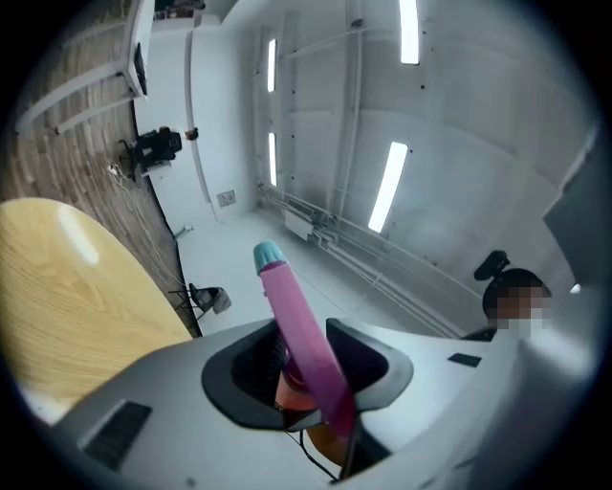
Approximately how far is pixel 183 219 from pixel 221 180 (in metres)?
1.74

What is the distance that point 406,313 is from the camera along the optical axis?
2.41m

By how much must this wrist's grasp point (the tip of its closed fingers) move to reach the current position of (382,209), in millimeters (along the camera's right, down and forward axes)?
(1110, -540, 1817)

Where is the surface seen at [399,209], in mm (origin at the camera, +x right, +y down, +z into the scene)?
(1830, -651, 2482)

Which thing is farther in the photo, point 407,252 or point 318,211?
point 318,211

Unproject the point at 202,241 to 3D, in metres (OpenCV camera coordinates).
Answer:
(-3.105, -0.025, 3.820)

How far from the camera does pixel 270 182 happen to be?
4.42 meters

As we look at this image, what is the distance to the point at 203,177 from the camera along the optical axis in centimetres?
357.2

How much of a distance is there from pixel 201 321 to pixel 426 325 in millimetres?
4375

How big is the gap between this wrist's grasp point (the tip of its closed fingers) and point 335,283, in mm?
3081

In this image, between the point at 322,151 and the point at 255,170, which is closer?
the point at 322,151

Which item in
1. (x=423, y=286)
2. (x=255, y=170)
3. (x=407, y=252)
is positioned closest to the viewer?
(x=407, y=252)

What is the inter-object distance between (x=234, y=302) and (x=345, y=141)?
12.891 ft

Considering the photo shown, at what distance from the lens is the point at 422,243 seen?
2.42m

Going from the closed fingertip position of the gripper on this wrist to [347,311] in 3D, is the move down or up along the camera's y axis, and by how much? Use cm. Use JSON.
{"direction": "down", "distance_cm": 125.7}

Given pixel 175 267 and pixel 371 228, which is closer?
pixel 371 228

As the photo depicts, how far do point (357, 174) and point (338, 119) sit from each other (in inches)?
45.80

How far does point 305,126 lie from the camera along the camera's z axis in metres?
2.96

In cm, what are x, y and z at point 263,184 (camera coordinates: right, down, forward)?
(-141.7, -198.4, 460.5)

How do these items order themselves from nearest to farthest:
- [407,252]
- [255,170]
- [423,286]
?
1. [407,252]
2. [423,286]
3. [255,170]

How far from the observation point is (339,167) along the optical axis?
2869 mm

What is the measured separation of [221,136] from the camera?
327.7 cm

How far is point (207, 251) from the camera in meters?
3.54

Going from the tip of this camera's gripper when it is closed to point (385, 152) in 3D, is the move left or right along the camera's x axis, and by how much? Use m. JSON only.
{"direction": "right", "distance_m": 1.462}

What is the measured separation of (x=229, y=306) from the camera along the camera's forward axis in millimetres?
2114

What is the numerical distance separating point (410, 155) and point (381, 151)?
0.54 m

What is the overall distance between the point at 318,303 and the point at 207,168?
4.70 metres
